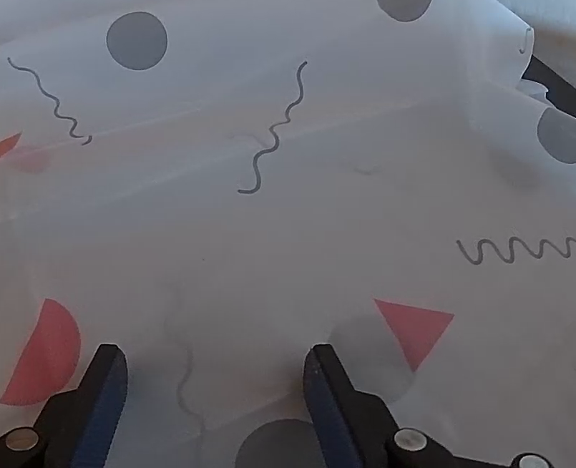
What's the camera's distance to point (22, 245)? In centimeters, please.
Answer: About 14.0 cm.
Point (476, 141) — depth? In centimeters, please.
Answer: About 21.1 cm.
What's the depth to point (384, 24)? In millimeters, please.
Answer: About 198 mm.
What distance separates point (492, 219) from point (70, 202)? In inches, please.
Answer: About 6.9 in.
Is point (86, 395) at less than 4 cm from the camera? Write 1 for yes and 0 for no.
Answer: 0
